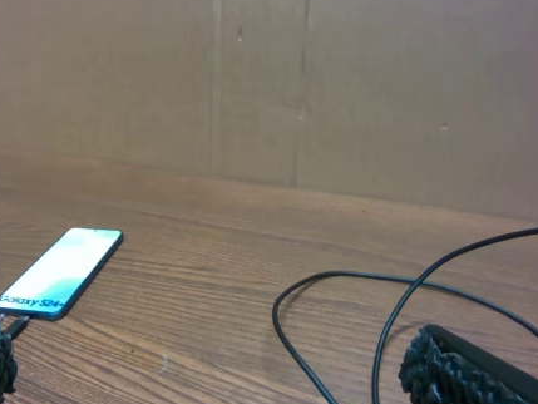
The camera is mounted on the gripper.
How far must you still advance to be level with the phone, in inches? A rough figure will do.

Still 10 in.

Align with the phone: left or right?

Left for the phone.

